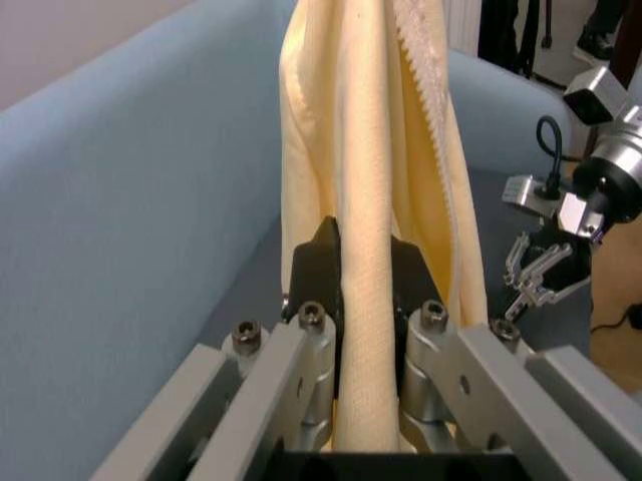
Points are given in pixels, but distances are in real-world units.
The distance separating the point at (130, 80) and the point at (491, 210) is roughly 65 cm.
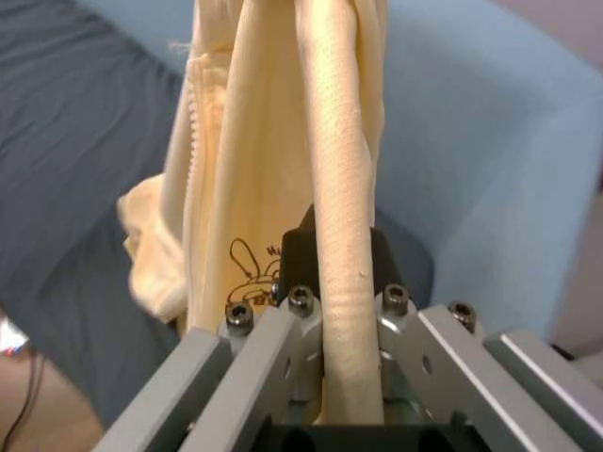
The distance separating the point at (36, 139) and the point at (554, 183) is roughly 102 cm.
